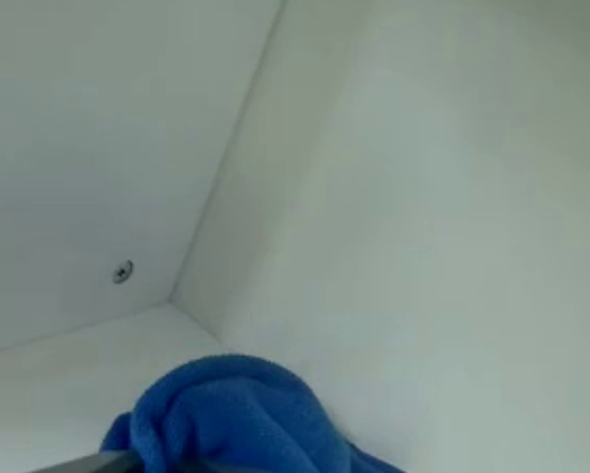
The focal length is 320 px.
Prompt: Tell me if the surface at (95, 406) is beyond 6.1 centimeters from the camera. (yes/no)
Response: yes

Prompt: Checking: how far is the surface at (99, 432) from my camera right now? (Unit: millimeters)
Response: 100

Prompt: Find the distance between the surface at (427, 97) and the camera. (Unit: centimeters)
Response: 16.3

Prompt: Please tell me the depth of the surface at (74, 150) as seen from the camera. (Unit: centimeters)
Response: 10.7

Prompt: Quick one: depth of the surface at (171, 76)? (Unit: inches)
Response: 5.4

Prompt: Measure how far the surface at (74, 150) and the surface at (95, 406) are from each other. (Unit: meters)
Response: 0.116

